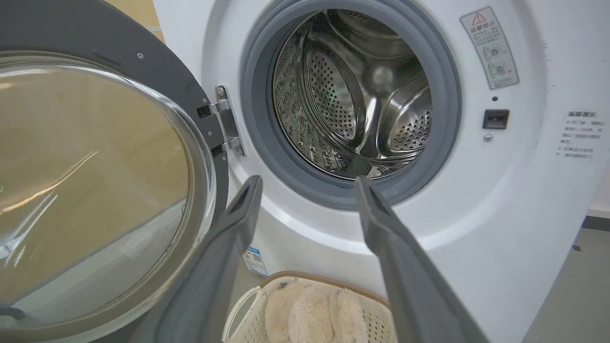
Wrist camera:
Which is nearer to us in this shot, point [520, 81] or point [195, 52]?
point [520, 81]
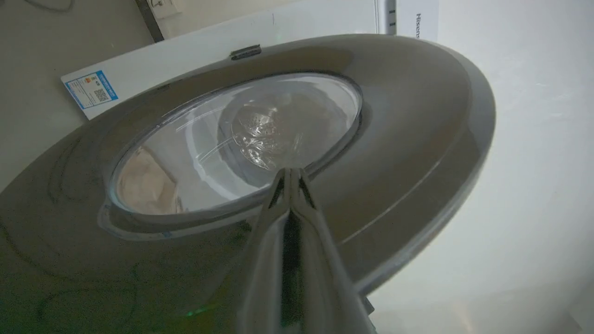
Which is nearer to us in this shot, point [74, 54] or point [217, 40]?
point [217, 40]
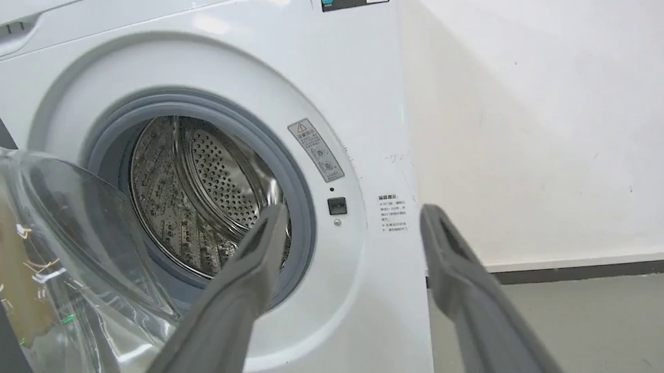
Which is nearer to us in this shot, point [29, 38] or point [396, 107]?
point [396, 107]
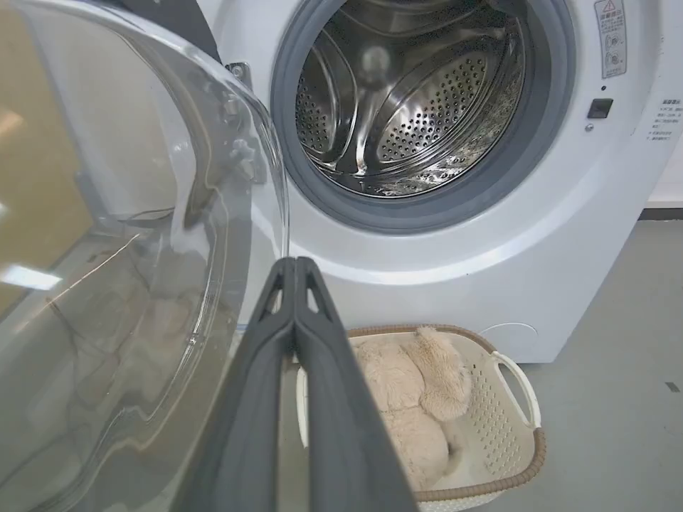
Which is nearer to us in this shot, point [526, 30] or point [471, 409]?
point [526, 30]
